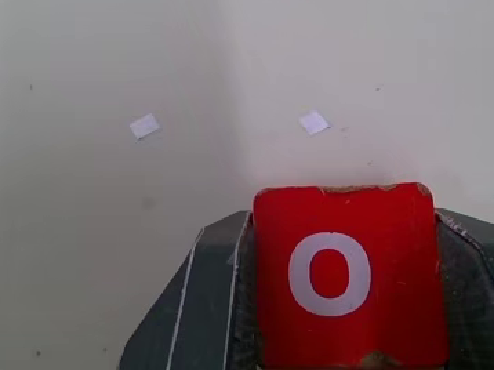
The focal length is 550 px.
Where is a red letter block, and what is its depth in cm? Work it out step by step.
Position in the image: (348, 256)
Edge pixels: (347, 188), (354, 367)
Size in the image = √((354 - 347)² + (367 - 188)²) = 179 px
True size ≈ 3.0 cm
Depth = focal length · true size / size in the image = 550 · 3.0 / 179 = 9.2 cm
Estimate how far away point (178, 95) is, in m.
0.123
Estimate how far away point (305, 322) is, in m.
0.089
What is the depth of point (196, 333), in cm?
6.6
